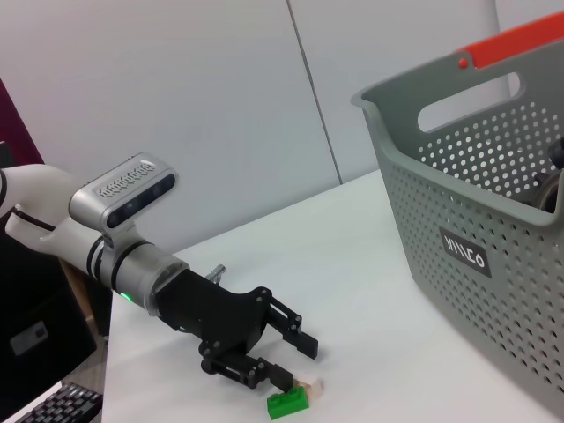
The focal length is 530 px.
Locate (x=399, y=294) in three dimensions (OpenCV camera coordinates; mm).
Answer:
(112, 80, 532)

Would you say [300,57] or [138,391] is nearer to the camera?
[138,391]

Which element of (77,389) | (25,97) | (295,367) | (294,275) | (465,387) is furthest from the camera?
(77,389)

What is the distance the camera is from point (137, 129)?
776mm

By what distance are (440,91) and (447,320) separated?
215 millimetres

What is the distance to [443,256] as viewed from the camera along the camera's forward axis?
40.4 centimetres

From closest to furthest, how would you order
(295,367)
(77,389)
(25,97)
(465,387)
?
1. (465,387)
2. (295,367)
3. (25,97)
4. (77,389)

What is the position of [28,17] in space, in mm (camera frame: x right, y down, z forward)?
(-338, -257, 703)

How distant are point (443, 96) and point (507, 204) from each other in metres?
0.25

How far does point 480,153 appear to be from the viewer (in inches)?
21.37

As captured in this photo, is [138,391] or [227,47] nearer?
[138,391]

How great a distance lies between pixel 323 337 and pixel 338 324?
0.071ft

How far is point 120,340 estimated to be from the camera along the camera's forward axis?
0.64 meters

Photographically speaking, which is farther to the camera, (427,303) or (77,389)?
(77,389)

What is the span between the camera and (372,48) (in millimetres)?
820

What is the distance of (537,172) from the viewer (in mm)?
558

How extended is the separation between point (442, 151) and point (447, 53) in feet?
1.25

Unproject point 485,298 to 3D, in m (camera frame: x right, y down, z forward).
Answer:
(0.134, 0.057, 0.364)

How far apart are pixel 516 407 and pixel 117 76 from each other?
2.089 feet

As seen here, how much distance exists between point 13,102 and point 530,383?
70.7cm

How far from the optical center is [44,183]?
51.4 cm

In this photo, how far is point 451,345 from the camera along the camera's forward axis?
1.456 ft

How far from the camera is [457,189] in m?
0.33
